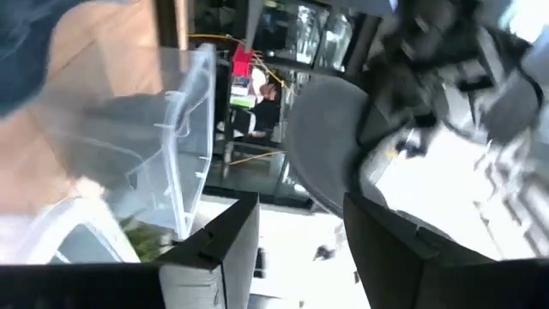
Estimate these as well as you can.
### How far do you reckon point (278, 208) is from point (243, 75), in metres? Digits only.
4.09

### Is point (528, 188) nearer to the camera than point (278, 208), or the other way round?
point (528, 188)

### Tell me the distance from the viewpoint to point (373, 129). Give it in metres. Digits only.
0.26

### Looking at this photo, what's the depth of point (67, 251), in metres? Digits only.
0.19

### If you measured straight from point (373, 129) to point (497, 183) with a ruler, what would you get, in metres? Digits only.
2.72

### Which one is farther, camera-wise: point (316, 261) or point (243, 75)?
point (316, 261)

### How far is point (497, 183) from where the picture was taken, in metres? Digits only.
2.32

